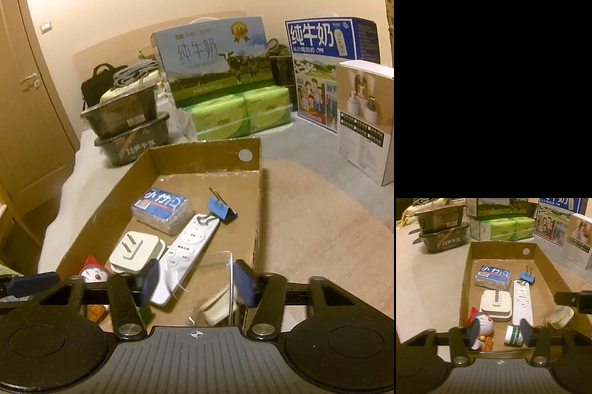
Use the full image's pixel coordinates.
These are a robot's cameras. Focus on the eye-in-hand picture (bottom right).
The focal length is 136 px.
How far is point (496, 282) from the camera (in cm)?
31.5
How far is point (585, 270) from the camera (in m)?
0.449
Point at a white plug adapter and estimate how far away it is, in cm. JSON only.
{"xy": [495, 305], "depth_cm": 25.7}
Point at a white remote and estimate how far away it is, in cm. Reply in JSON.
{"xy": [522, 302], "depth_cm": 28.5}
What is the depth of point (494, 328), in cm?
25.4
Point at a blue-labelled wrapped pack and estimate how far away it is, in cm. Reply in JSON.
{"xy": [493, 277], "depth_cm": 32.0}
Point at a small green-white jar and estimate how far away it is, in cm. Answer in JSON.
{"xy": [514, 335], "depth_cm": 21.3}
